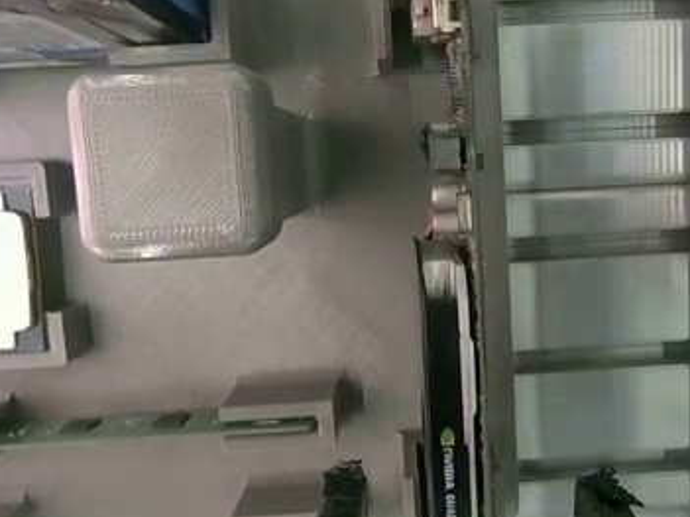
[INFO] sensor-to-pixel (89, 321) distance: 26.8 centimetres.
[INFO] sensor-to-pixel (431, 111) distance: 25.2 centimetres.
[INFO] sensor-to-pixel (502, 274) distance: 25.6 centimetres.
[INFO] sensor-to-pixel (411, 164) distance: 25.5 centimetres.
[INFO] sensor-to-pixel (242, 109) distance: 11.8 centimetres.
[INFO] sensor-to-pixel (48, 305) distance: 26.2 centimetres.
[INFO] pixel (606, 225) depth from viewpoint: 25.8 centimetres.
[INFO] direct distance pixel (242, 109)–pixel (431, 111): 14.4 centimetres.
